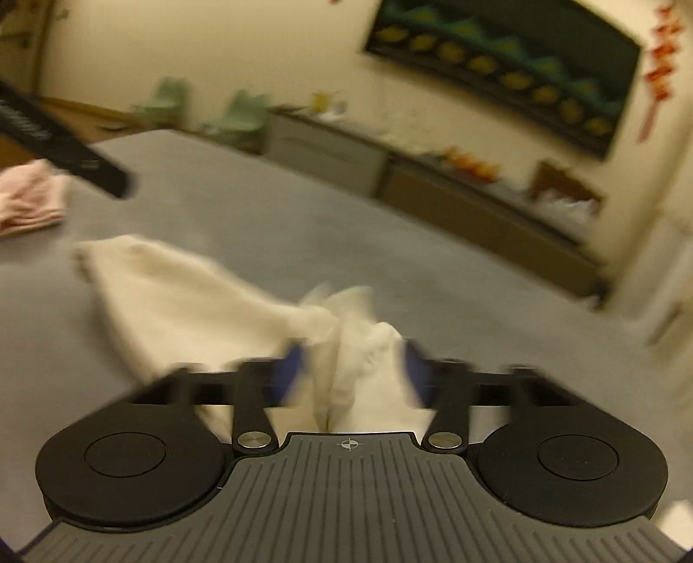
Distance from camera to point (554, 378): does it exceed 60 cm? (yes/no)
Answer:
no
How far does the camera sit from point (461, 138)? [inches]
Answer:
58.0
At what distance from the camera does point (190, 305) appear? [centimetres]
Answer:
16.5
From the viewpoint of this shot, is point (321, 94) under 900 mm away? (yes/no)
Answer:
no
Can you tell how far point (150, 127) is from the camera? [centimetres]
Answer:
171.8
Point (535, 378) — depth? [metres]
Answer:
0.079
